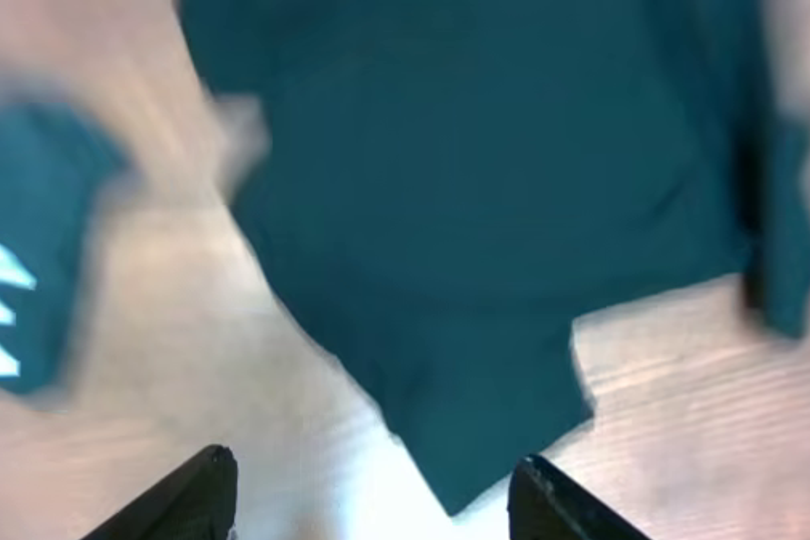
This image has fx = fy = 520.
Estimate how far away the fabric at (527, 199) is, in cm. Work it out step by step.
Actual size: about 47.6 cm
Edges: (266, 271), (796, 126)
Size in pixels = sqrt((796 - 266)^2 + (271 - 126)^2) = 549 px
Depth = focal length * actual size / size in pixels = 520 * 47.6 / 549 = 45.1 cm
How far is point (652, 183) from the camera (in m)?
0.444
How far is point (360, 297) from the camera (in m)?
0.430
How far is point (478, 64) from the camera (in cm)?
43.6
